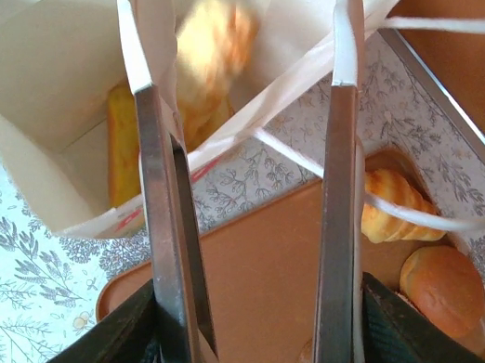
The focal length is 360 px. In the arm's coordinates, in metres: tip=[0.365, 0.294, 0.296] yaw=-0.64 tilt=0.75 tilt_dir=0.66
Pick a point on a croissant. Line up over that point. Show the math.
Croissant: pixel (389, 225)
Where the gripper would land: (189, 269)
Error right in the image ≈ 0.198 m
Error up in the image ≈ 0.040 m
Image right, in the arm's axes = (cos(yaw), sin(yaw)) = (cos(-0.64), sin(-0.64)) = (0.802, -0.597)
Image up, in the arm's axes = (-sin(yaw), cos(yaw)) = (0.597, 0.802)
Move = error right * image right + error up * image up = 0.198 * (0.802, -0.597) + 0.040 * (0.597, 0.802) = (0.183, -0.086) m
Target = tip + move = (0.365, 0.294) + (0.183, -0.086) = (0.548, 0.208) m
Length of the move = sqrt(0.183^2 + (-0.086)^2) = 0.202 m
Already lined up (within 0.02 m)? 0.202 >= 0.02, so no
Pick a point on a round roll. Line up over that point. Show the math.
Round roll: pixel (443, 287)
Where the gripper would land: (189, 269)
Error right in the image ≈ 0.256 m
Error up in the image ≈ -0.022 m
Image right, in the arm's axes = (cos(yaw), sin(yaw)) = (cos(-0.64), sin(-0.64)) = (0.802, -0.597)
Image up, in the arm's axes = (-sin(yaw), cos(yaw)) = (0.597, 0.802)
Move = error right * image right + error up * image up = 0.256 * (0.802, -0.597) + (-0.022) * (0.597, 0.802) = (0.192, -0.170) m
Target = tip + move = (0.365, 0.294) + (0.192, -0.170) = (0.557, 0.124) m
Length of the move = sqrt(0.192^2 + (-0.170)^2) = 0.256 m
Already lined up (within 0.02 m)? 0.256 >= 0.02, so no
